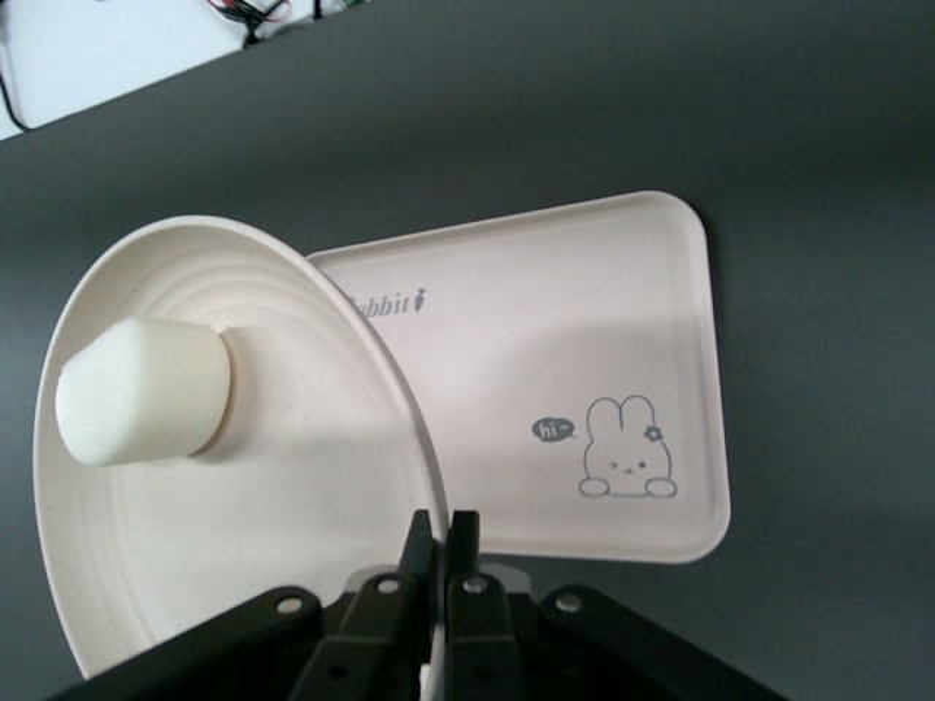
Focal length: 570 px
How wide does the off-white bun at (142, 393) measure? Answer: 6 cm
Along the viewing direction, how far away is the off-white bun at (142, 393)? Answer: 17 cm
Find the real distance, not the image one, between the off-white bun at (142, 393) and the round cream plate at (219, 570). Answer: 7 cm
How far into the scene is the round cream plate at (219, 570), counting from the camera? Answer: 20 cm
